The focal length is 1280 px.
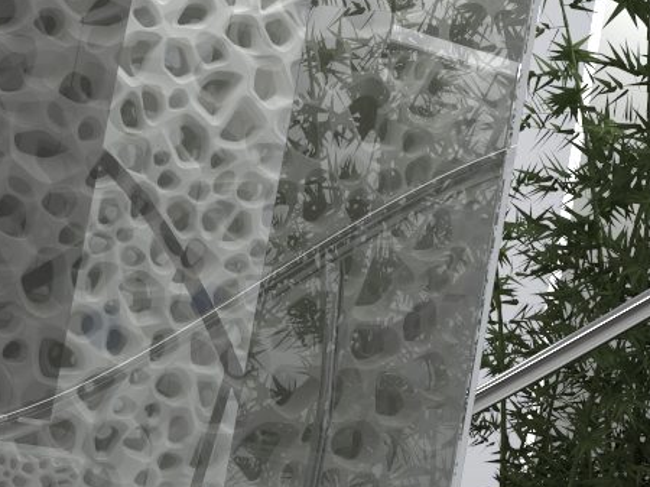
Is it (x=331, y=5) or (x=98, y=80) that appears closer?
(x=98, y=80)

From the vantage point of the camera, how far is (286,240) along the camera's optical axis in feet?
5.98

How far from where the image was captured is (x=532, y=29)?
2.02m

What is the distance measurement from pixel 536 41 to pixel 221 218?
924 centimetres

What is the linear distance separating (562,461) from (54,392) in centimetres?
354

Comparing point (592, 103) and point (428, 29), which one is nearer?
point (428, 29)

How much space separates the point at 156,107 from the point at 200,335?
32 cm

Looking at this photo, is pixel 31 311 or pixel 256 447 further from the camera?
pixel 256 447

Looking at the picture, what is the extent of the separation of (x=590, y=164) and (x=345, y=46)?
2475 mm

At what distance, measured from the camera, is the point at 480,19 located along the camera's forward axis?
1.98 metres

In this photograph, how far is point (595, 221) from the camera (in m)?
5.18

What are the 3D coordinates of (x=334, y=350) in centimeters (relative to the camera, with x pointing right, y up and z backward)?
(1, -15, -186)

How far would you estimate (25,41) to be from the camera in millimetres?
1636

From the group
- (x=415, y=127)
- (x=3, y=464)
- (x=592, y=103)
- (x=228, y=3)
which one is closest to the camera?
(x=3, y=464)

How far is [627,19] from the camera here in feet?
21.0

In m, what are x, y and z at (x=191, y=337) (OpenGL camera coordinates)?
(-0.18, -0.13, -1.76)

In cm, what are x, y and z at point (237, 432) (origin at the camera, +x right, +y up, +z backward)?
(-12, -26, -179)

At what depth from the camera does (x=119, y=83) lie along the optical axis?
1.70 m

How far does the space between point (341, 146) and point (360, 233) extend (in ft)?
0.43

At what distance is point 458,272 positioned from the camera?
6.45ft

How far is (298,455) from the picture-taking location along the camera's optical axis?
1.84 meters

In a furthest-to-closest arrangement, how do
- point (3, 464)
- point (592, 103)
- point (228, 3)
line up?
point (592, 103) → point (228, 3) → point (3, 464)

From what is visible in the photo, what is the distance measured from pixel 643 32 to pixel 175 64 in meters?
4.93
